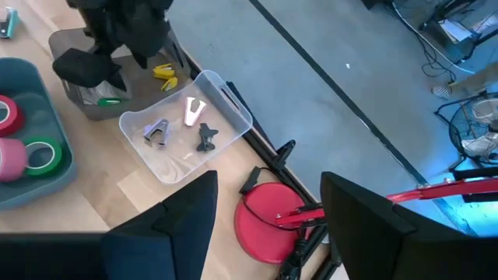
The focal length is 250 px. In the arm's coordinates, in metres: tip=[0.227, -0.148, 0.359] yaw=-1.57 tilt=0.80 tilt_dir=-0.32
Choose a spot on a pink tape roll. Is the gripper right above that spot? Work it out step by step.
Pink tape roll: pixel (12, 150)
Spot straight below the gripper: (187, 227)
Gap right in the image ≈ -0.256 m
Gap up in the image ≈ 0.091 m
Image right, in the arm's axes = (cos(yaw), sin(yaw)) = (cos(-1.57), sin(-1.57)) = (0.001, -1.000)
Image up, in the arm's axes = (-sin(yaw), cos(yaw)) = (1.000, 0.001)
Move = gap right × image right + gap up × image up = -0.256 × (0.001, -1.000) + 0.091 × (1.000, 0.001) = (0.091, 0.256) m
Target = tip + move = (0.227, -0.148) + (0.091, 0.256) = (0.318, 0.108) m
Length of the move = √(0.091² + 0.256²) = 0.272 m
Lined up (within 0.02 m)? 0.272 ≥ 0.02, so no
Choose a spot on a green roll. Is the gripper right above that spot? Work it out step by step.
Green roll: pixel (36, 143)
Spot straight below the gripper: (187, 227)
Gap right in the image ≈ -0.244 m
Gap up in the image ≈ 0.114 m
Image right, in the arm's axes = (cos(yaw), sin(yaw)) = (cos(-1.57), sin(-1.57)) = (0.001, -1.000)
Image up, in the arm's axes = (-sin(yaw), cos(yaw)) = (1.000, 0.001)
Move = gap right × image right + gap up × image up = -0.244 × (0.001, -1.000) + 0.114 × (1.000, 0.001) = (0.114, 0.244) m
Target = tip + move = (0.227, -0.148) + (0.114, 0.244) = (0.341, 0.096) m
Length of the move = √(0.114² + 0.244²) = 0.269 m
Lined up (within 0.02 m)? 0.269 ≥ 0.02, so no
